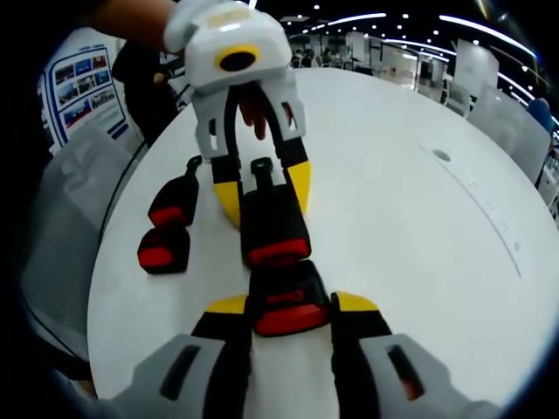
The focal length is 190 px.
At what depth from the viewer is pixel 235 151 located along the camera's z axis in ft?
0.483

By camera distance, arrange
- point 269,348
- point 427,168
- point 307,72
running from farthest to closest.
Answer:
point 307,72 → point 427,168 → point 269,348

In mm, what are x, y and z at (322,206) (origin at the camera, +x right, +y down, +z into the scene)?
(37, -8, 182)

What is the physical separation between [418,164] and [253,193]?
24.1 cm

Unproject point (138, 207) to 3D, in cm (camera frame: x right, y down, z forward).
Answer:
(-22.8, -1.0, 21.9)

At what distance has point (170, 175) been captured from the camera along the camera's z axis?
0.258m

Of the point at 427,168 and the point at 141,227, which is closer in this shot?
the point at 141,227

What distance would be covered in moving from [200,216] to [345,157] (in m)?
0.199

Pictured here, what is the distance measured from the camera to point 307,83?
631 millimetres

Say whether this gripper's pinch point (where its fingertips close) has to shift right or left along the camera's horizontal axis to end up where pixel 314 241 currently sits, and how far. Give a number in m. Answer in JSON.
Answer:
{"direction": "right", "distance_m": 0.021}

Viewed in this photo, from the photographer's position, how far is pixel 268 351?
10.2 centimetres

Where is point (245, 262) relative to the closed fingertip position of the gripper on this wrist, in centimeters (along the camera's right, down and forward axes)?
(-3.8, -2.1, 2.5)

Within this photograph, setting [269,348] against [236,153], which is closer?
[269,348]

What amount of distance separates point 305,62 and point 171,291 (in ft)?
18.522

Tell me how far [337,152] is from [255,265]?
19.7 centimetres

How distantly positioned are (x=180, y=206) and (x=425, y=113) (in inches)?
26.32

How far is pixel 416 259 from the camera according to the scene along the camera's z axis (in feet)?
0.431

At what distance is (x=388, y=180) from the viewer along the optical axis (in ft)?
0.653

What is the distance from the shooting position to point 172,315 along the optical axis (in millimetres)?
119

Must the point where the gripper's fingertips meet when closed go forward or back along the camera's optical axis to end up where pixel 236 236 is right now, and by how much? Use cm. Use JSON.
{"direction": "forward", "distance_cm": 4.3}

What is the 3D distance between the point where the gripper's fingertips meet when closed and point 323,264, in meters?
0.038

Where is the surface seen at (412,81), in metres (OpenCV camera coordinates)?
(3.675, -3.842, 3.316)

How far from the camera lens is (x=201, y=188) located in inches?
8.78

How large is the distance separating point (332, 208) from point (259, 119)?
0.391ft

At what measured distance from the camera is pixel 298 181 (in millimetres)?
158

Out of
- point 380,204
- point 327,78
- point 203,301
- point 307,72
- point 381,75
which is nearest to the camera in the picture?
point 203,301
